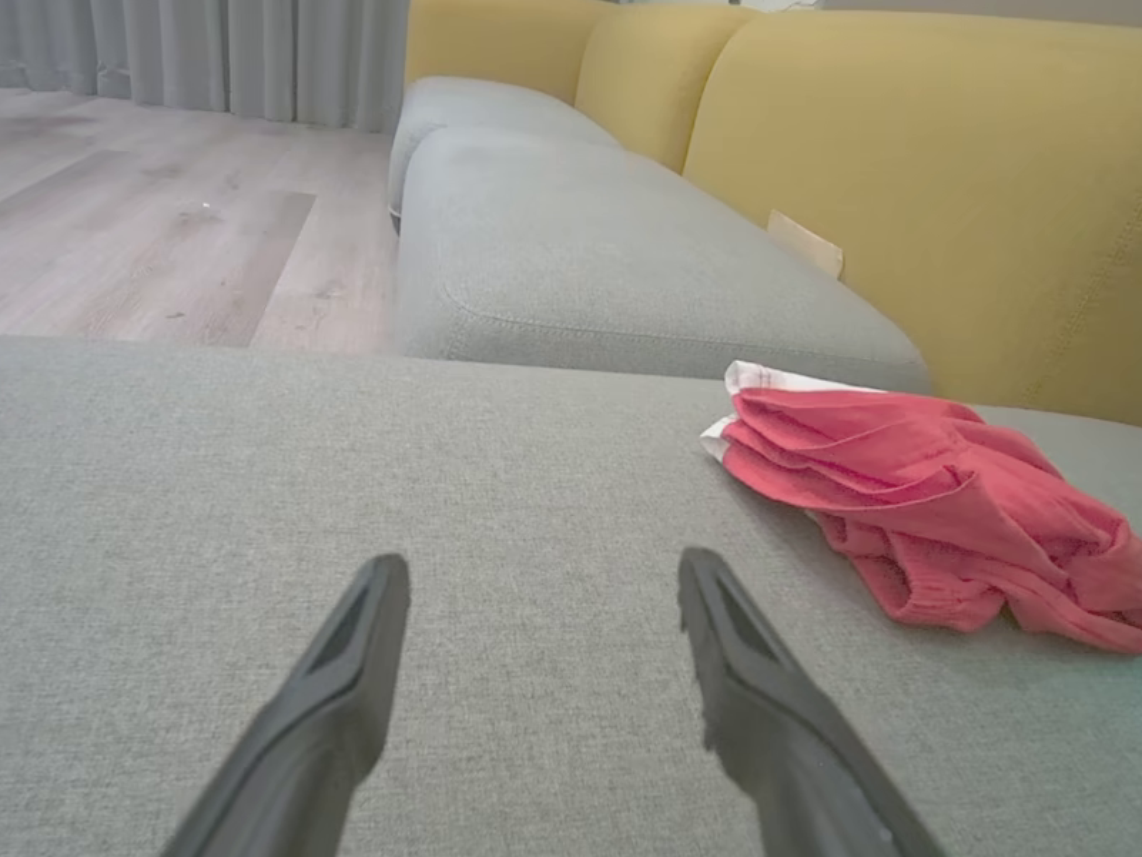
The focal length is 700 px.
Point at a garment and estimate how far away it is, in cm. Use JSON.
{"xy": [974, 536], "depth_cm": 25.6}
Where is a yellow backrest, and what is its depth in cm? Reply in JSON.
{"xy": [1082, 187], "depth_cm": 64.0}
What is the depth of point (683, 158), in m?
1.61
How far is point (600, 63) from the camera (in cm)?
224.3
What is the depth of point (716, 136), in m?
1.43
